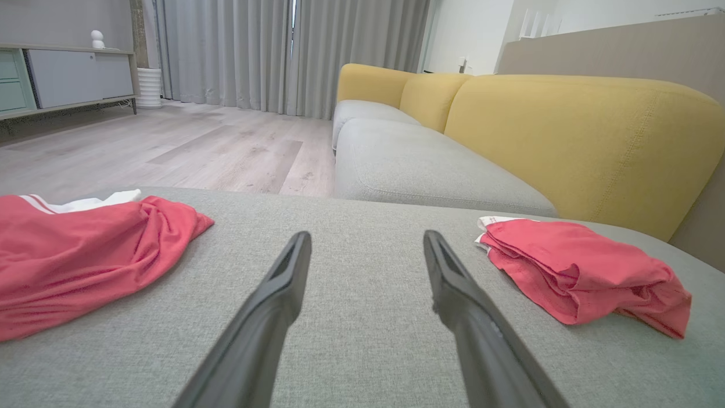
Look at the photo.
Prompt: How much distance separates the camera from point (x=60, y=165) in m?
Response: Point (x=60, y=165) is at a depth of 1.30 metres.

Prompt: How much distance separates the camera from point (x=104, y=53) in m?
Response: Point (x=104, y=53) is at a depth of 2.00 metres.

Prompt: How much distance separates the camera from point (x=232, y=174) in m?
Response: Point (x=232, y=174) is at a depth of 1.49 metres.

